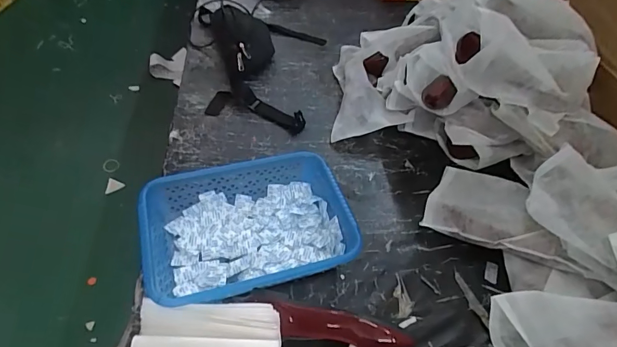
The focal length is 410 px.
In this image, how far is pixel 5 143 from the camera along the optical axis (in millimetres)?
2012

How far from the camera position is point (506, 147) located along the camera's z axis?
83.6 centimetres

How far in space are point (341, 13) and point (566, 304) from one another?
3.515 ft

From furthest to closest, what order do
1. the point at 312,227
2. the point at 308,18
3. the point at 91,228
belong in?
the point at 91,228
the point at 308,18
the point at 312,227

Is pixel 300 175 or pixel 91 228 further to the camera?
pixel 91 228

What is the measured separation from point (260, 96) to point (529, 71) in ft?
1.94

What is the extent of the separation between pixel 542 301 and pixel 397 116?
48.6 centimetres

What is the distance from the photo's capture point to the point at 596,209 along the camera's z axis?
1.938 ft

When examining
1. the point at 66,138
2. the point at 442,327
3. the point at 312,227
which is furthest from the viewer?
the point at 66,138

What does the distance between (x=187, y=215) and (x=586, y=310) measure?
25.13 inches

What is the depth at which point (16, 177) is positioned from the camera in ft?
6.21

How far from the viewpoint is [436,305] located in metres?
0.67

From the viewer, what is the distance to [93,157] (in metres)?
1.90

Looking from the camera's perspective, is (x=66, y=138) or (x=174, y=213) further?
(x=66, y=138)

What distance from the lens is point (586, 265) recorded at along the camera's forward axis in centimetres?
59.9

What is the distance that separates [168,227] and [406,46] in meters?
0.69

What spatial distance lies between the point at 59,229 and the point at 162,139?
57.0 centimetres

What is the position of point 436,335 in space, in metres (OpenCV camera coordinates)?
(0.200, 0.254, 0.635)

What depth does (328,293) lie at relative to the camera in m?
0.68

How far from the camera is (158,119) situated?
2032 millimetres

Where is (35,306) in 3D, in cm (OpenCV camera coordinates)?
(-92.1, 44.9, 138.1)

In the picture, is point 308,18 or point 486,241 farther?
point 308,18

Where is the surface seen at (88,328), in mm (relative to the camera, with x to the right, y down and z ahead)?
(-724, 509, 1346)
